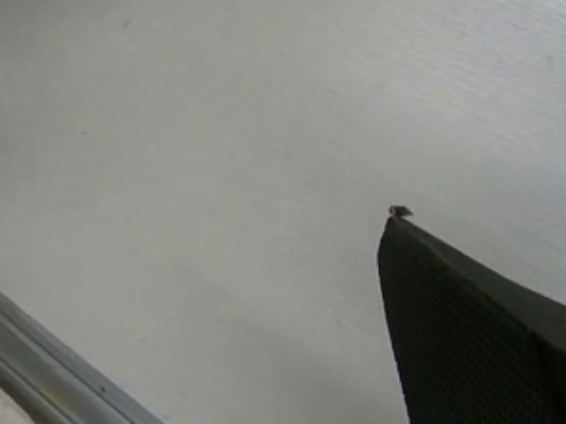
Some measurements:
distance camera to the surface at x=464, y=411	0.111 metres
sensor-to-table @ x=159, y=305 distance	0.441 metres
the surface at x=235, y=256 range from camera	0.419 metres
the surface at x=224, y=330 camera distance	0.426 metres
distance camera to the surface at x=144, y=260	0.442 metres
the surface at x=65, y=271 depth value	0.465 metres
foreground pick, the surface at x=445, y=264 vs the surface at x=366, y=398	the surface at x=445, y=264
